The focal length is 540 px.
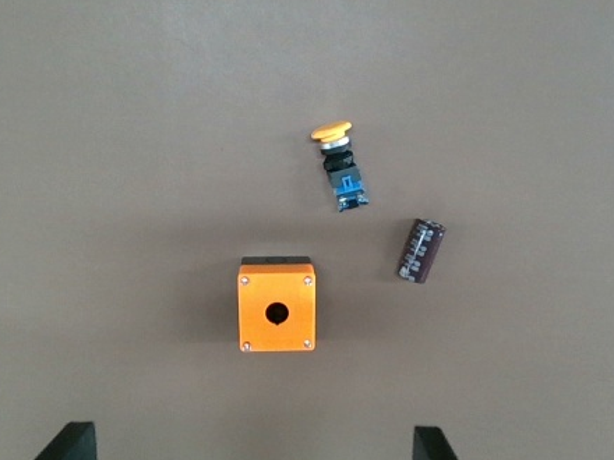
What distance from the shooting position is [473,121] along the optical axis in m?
0.54

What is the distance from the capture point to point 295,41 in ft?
1.68

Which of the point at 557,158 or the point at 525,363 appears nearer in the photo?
the point at 557,158

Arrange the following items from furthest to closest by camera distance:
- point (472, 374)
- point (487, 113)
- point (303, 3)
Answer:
1. point (472, 374)
2. point (487, 113)
3. point (303, 3)

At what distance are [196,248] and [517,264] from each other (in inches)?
13.32

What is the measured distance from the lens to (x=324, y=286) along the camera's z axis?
22.40 inches

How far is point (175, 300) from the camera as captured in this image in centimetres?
56.1

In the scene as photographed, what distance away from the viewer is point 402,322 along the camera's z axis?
0.58 metres

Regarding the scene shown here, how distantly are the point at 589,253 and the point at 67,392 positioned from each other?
22.99 inches

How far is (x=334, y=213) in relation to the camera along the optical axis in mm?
552

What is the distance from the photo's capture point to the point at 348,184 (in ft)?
1.68

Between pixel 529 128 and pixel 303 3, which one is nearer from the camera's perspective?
pixel 303 3

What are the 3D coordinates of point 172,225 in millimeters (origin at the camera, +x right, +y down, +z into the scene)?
(-136, -5, 543)

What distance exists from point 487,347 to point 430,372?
69 millimetres

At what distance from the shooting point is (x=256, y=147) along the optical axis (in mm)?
531

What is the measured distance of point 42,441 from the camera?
0.59 m

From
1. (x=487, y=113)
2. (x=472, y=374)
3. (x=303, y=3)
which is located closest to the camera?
(x=303, y=3)

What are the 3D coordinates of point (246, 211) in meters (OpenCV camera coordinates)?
(-0.061, -0.019, 0.545)

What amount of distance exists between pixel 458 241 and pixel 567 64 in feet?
0.66

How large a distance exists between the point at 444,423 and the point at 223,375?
258 millimetres

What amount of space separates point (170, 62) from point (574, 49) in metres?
0.39

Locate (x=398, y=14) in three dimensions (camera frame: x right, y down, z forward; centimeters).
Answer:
(8.5, -20.2, 51.2)
